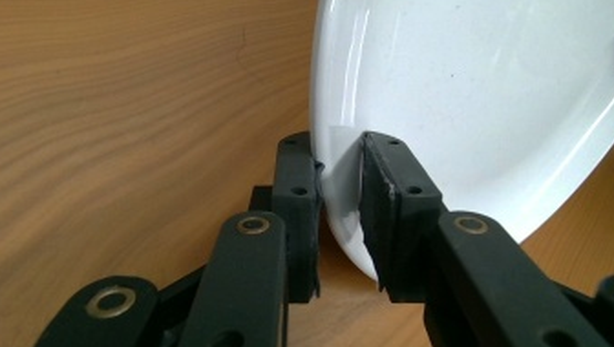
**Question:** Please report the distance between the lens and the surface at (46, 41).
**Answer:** Around 12.3 cm

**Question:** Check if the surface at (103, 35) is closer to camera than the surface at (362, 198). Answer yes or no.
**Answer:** No

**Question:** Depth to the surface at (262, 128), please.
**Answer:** Around 14.9 cm

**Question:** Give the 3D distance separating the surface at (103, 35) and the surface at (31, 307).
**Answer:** Around 8.6 cm

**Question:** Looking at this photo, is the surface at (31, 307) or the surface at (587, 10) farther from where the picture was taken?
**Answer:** The surface at (587, 10)

